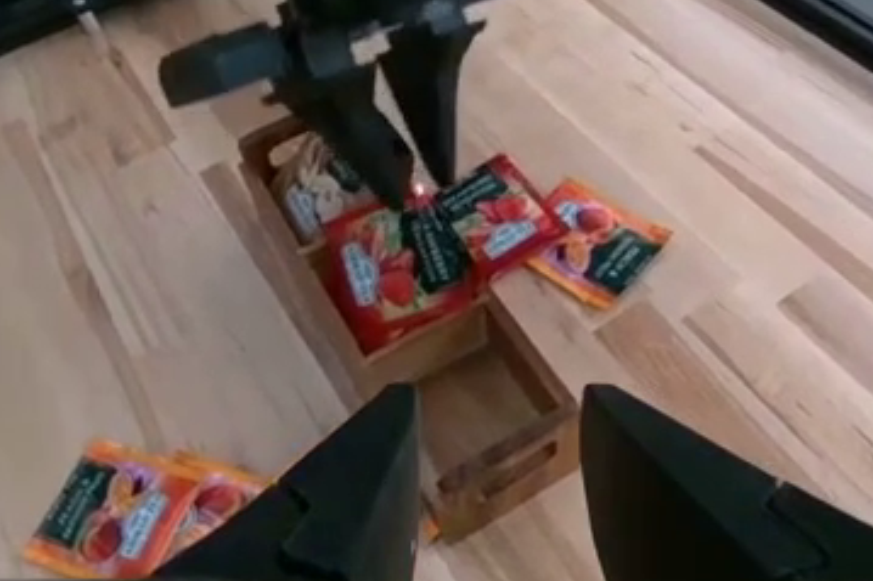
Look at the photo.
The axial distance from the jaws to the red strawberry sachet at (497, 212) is 0.361 m.
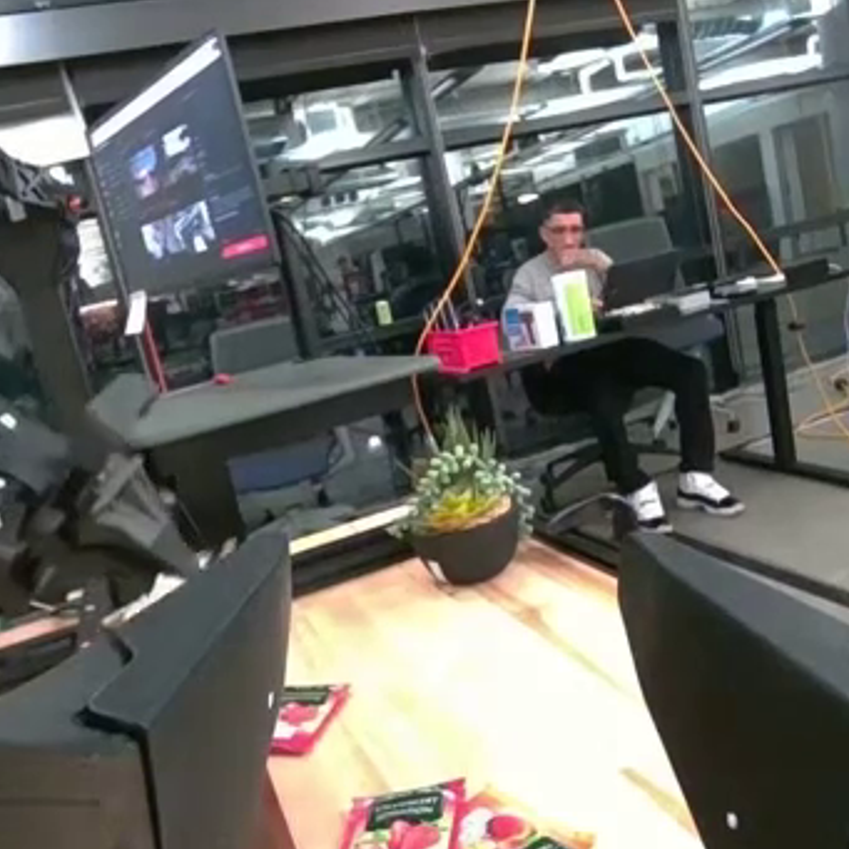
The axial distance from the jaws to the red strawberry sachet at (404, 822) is 0.212 m.
